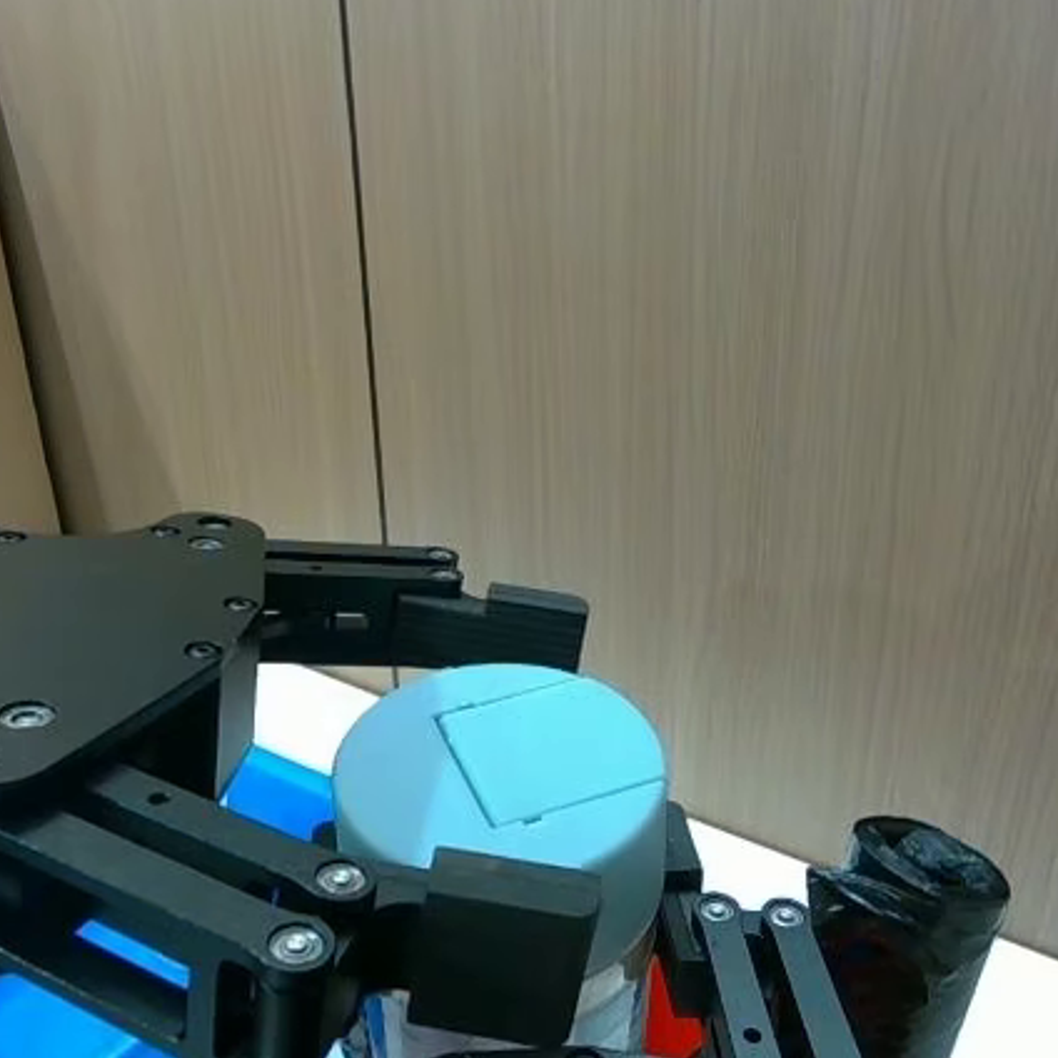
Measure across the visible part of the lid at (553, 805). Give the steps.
Actual span ≈ 4.3 cm
Endpoints: (364, 716), (662, 856)
Span in the image = sqrt((662 - 364)^2 + (856 - 716)^2) = 329 px
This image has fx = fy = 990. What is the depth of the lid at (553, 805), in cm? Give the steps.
Depth = focal length * actual span / span in the image = 990 * 4.3 / 329 = 12.9 cm
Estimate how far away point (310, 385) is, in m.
0.668
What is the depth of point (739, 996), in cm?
12.3
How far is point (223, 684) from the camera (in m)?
0.134
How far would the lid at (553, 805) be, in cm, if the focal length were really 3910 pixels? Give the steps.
Depth = focal length * actual span / span in the image = 3910 * 4.3 / 329 = 51.1 cm
